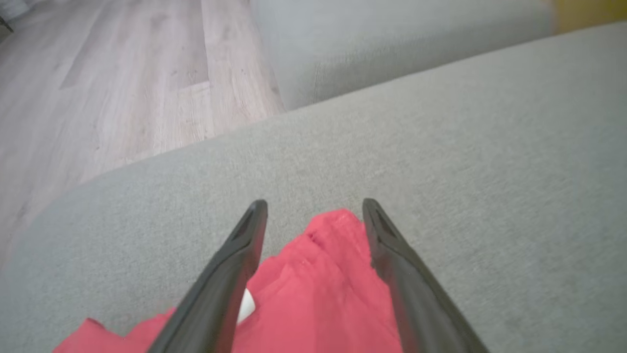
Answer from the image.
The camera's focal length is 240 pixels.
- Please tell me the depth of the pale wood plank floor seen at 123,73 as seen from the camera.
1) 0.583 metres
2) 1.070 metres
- 2)
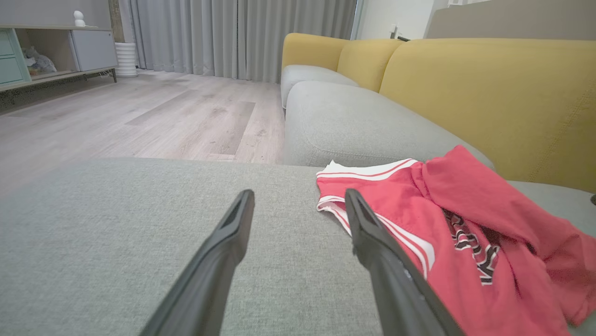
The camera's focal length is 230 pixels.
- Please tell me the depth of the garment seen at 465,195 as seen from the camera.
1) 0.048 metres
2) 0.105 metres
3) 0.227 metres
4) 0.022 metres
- 3)
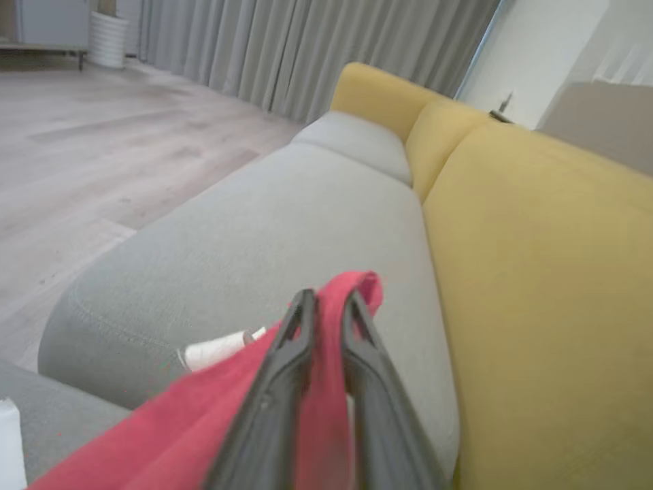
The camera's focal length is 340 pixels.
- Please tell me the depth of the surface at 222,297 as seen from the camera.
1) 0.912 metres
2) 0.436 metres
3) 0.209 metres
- 2)
